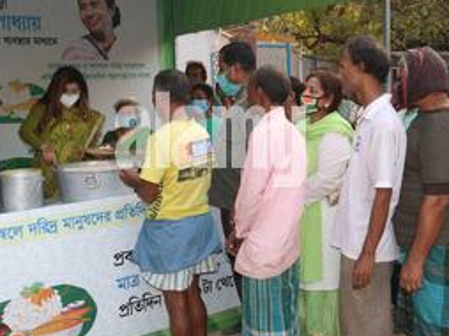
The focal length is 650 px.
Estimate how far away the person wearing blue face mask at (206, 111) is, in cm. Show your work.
Opposite edges: (200, 83), (211, 141)
Actual size ~ 40.7 cm
Size in the image = sqrt((211 - 200)**2 + (141 - 83)**2) = 59 px
Distance from the camera = focal length * actual size / size in the image = 650 * 40.7 / 59 = 448.4 cm
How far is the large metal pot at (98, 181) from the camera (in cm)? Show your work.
Opposite edges: (59, 195), (127, 186)
Actual size ~ 35.9 cm
Size in the image = sqrt((127 - 59)**2 + (195 - 186)**2) = 69 px
Distance from the camera = focal length * actual size / size in the image = 650 * 35.9 / 69 = 338.2 cm
